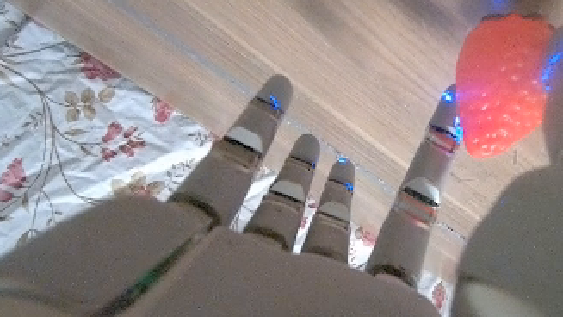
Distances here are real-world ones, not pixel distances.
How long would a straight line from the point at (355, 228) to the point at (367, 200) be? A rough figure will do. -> 19 cm.
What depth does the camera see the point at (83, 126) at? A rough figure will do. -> 61 cm.
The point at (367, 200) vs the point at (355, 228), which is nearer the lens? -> The point at (367, 200).
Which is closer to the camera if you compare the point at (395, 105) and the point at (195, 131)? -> The point at (395, 105).
